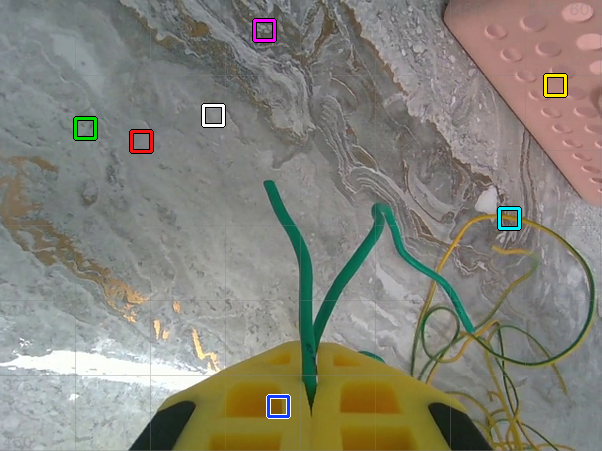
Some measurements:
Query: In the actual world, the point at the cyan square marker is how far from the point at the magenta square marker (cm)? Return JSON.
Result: {"result_cm": 17.7}
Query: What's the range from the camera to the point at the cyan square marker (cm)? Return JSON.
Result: {"result_cm": 22.0}
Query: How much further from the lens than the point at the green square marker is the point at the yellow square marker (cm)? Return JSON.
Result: {"result_cm": 5.4}
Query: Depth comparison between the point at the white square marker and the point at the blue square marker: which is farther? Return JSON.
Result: {"result": "point at the white square marker"}
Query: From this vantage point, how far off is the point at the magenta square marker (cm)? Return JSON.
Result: {"result_cm": 12.8}
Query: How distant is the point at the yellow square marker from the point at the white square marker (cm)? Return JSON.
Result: {"result_cm": 14.9}
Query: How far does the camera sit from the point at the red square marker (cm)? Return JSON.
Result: {"result_cm": 11.5}
